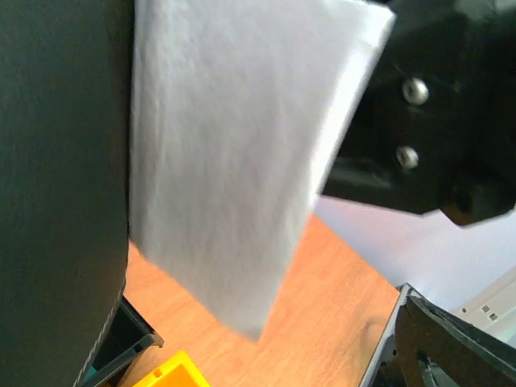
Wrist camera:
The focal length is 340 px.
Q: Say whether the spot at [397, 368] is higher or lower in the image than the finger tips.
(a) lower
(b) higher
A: (a) lower
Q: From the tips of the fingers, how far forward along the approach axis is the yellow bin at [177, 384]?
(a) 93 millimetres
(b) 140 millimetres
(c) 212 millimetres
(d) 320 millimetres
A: (b) 140 millimetres
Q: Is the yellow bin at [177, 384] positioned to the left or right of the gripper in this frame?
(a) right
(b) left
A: (b) left
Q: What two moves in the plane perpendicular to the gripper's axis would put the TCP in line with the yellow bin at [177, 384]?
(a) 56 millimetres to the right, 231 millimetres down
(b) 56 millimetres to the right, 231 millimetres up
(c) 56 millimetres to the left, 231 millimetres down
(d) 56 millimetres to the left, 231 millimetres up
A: (c) 56 millimetres to the left, 231 millimetres down
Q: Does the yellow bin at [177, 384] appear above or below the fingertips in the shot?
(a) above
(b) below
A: (b) below
